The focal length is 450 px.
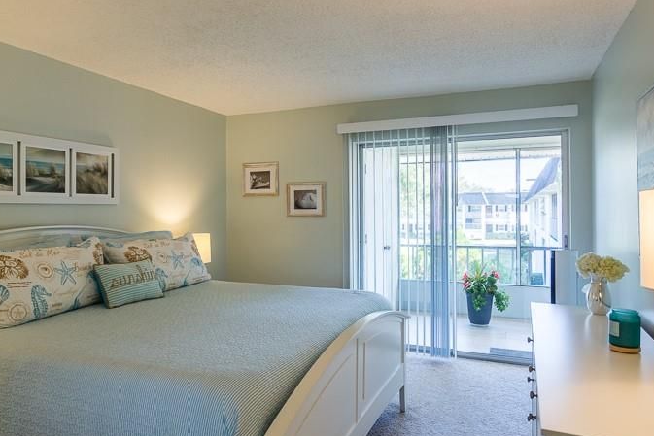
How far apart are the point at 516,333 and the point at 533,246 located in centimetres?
122

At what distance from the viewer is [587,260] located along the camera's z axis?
237 centimetres

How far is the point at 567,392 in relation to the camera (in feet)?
4.77

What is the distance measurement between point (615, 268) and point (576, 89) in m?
2.16

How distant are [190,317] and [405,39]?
208 centimetres

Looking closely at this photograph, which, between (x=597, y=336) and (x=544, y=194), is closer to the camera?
(x=597, y=336)

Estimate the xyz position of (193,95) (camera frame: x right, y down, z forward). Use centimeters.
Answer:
(-123, -112, 405)

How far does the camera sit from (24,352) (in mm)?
1796

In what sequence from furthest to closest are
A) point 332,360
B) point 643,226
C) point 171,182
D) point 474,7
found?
point 171,182 → point 474,7 → point 332,360 → point 643,226

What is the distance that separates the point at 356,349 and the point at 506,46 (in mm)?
2167

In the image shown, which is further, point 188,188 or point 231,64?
point 188,188

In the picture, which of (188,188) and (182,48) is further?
(188,188)

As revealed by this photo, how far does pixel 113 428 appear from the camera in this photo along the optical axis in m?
1.51

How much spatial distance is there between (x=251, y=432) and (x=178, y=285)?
1.91 meters

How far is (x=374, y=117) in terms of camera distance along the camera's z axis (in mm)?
4397

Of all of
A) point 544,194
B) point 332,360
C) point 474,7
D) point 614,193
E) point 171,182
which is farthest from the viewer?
point 544,194

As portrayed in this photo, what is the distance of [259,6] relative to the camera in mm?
2309

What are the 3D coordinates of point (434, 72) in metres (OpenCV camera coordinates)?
(0.81, -1.12, 3.53)

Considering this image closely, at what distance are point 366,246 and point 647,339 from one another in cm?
268

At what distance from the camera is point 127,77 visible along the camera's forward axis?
11.3 ft

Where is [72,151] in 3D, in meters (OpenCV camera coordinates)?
(-1.83, -0.47, 3.11)

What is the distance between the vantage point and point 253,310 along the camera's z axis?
256cm

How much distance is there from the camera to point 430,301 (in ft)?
14.0
